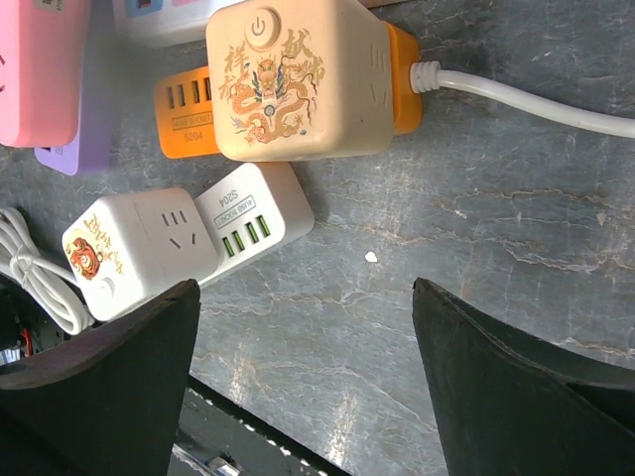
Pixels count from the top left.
The distance between the lens and the point at (587, 327) is 19.7 centimeters.
Looking through the camera, the point at (63, 389) is about 6.6 centimeters away.
Along the camera's viewing axis, the point at (337, 409) is 27.8 centimeters out.
